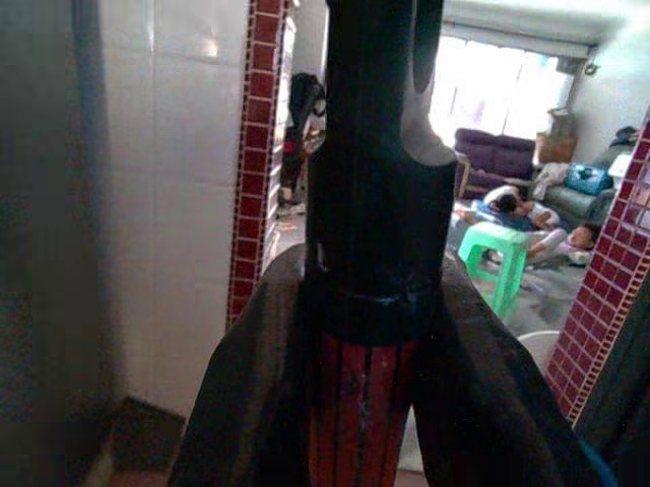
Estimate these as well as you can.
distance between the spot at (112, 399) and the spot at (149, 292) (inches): 11
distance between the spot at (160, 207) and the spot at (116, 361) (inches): 16
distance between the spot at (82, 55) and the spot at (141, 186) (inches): 10
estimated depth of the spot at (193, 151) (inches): 33
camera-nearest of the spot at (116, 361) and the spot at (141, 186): spot at (141, 186)
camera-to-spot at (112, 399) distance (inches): 38
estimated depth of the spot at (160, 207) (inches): 34
